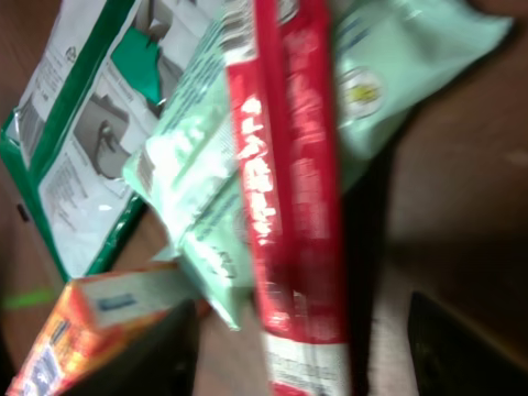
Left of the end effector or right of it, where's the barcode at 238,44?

Left

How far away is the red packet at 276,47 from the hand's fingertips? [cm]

7.4 cm

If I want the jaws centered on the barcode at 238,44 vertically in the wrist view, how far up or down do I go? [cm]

6.9 cm up

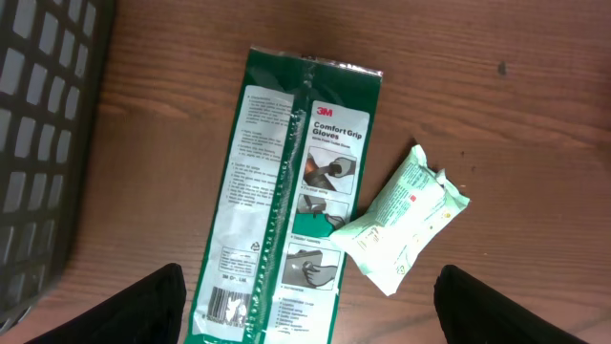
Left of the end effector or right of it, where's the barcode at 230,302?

Left

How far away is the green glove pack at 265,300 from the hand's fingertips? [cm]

20.8 cm

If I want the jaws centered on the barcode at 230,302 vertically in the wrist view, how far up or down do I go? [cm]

15.5 cm down

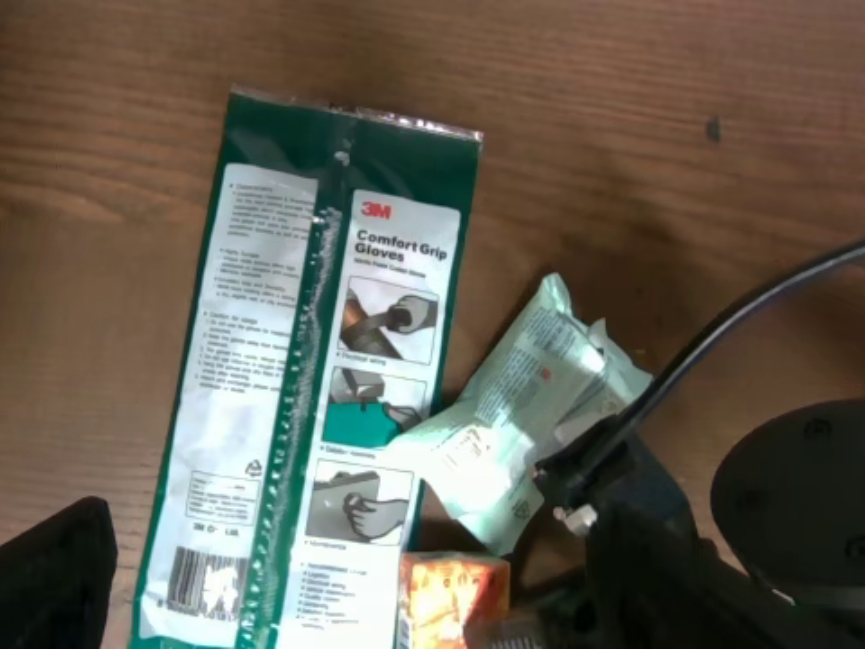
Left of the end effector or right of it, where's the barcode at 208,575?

Left

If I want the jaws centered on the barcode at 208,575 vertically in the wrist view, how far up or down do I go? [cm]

15.8 cm down

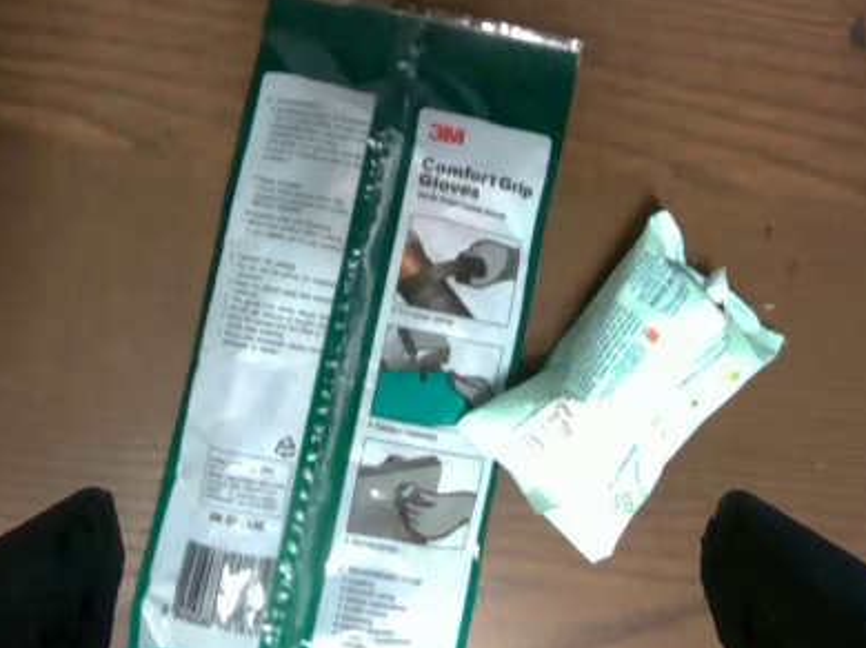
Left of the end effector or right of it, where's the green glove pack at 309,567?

Left

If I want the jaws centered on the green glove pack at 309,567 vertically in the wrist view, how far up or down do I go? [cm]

15.4 cm down

